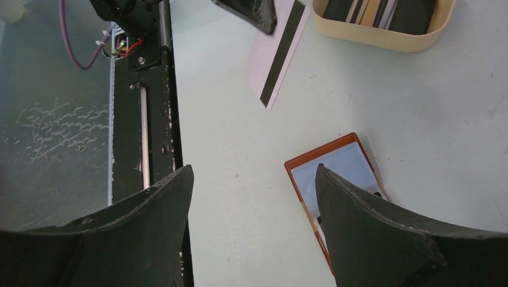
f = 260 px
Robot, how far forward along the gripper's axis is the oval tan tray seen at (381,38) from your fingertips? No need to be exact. 27 centimetres
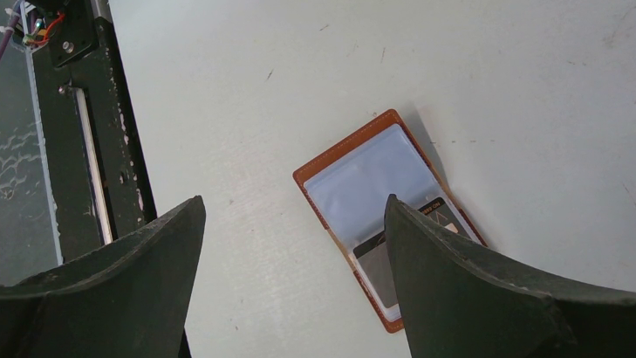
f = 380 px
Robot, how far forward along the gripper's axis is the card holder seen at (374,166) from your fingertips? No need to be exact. 11 centimetres
